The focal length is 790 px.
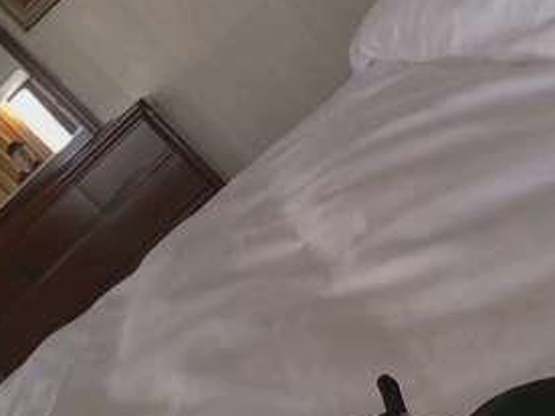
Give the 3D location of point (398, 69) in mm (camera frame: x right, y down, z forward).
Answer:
(185, -208, 1199)

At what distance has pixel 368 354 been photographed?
49.2cm

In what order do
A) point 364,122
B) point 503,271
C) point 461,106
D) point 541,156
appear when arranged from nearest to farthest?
point 503,271, point 541,156, point 461,106, point 364,122

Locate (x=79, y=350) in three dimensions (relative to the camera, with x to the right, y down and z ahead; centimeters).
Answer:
(-29.2, 21.3, 120.2)

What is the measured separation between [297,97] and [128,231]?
0.972 m

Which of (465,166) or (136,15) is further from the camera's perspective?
(136,15)

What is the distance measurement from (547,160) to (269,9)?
10.041 ft

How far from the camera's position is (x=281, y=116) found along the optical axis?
3510 millimetres

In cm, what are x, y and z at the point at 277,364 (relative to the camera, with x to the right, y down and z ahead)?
(0.1, 11.4, 57.5)

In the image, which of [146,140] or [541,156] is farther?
[146,140]

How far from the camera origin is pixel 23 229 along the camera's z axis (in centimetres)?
303.7

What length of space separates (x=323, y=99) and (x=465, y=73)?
8.783ft

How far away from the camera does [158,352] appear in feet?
2.798

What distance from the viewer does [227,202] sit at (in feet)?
4.260

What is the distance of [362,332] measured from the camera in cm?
52.3

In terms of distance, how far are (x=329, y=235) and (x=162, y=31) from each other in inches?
112.23

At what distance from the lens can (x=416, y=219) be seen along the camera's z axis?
589mm

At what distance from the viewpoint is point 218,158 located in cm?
351.3

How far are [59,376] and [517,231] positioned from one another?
849mm

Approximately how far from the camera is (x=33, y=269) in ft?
10.037

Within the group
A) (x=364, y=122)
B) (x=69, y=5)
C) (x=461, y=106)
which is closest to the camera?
(x=461, y=106)

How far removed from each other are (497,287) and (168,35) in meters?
3.140

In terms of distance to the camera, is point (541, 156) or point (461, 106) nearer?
point (541, 156)
